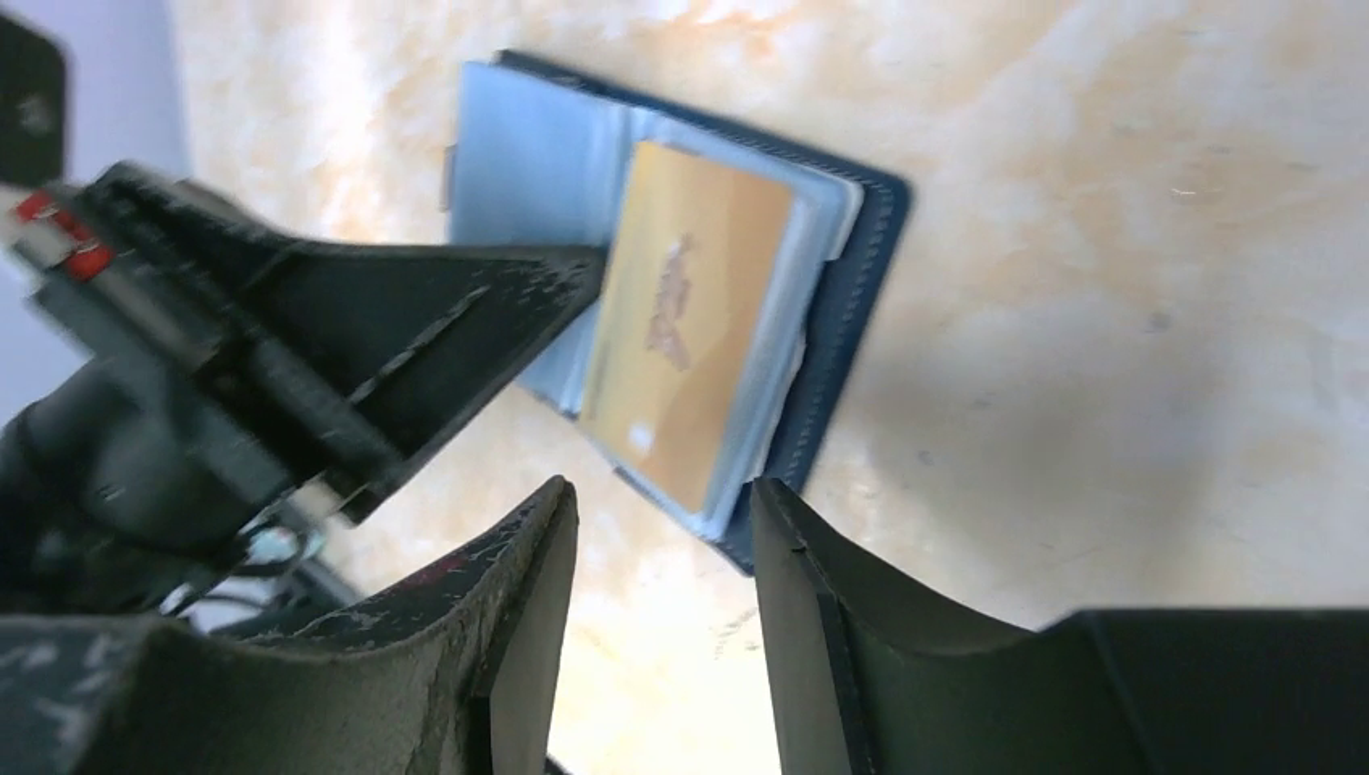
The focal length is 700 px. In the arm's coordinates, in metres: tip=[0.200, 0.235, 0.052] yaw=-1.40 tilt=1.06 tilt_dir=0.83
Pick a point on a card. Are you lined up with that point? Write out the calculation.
Card: at (706, 210)
Spot straight below the gripper: (769, 465)
Offset right in the image ≈ -0.010 m
Offset up in the image ≈ 0.061 m
Image right, in the arm's axes = (cos(yaw), sin(yaw)) = (cos(-1.40), sin(-1.40)) = (0.170, -0.985)
Image up, in the arm's axes = (-sin(yaw), cos(yaw)) = (0.985, 0.170)
Move = offset right * image right + offset up * image up = -0.010 * (0.170, -0.985) + 0.061 * (0.985, 0.170) = (0.058, 0.020) m
Target = tip + move = (0.200, 0.235) + (0.058, 0.020) = (0.258, 0.255) m
Length of the move = sqrt(0.058^2 + 0.020^2) = 0.061 m
Lined up (within 0.02 m)? 0.061 >= 0.02, so no
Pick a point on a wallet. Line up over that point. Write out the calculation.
Wallet: at (554, 129)
Spot straight below the gripper: (769, 465)
Offset right in the image ≈ -0.067 m
Offset up in the image ≈ 0.089 m
Image right, in the arm's axes = (cos(yaw), sin(yaw)) = (cos(-1.40), sin(-1.40)) = (0.170, -0.985)
Image up, in the arm's axes = (-sin(yaw), cos(yaw)) = (0.985, 0.170)
Move = offset right * image right + offset up * image up = -0.067 * (0.170, -0.985) + 0.089 * (0.985, 0.170) = (0.076, 0.081) m
Target = tip + move = (0.200, 0.235) + (0.076, 0.081) = (0.276, 0.316) m
Length of the move = sqrt(0.076^2 + 0.081^2) = 0.111 m
Lined up before moving (within 0.02 m)? 0.111 >= 0.02, so no
